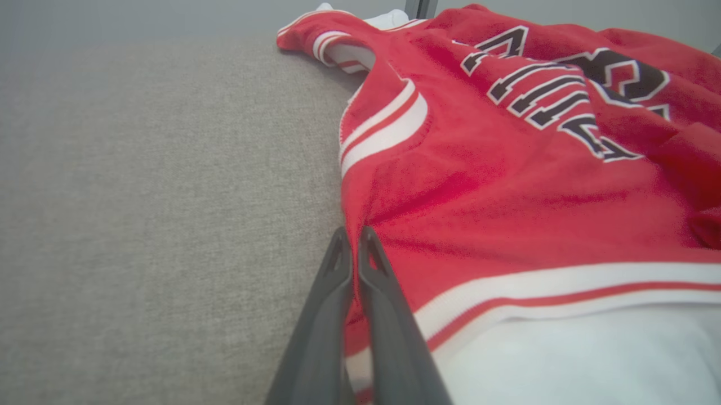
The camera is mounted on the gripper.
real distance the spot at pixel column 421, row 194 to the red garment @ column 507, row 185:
4 cm.
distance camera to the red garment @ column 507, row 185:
12 cm.
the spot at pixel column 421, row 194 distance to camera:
12 cm.
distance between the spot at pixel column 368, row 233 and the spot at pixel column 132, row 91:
19 cm.
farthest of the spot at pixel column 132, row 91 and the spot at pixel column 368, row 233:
The spot at pixel column 132, row 91.
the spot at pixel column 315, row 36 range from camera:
20 cm.
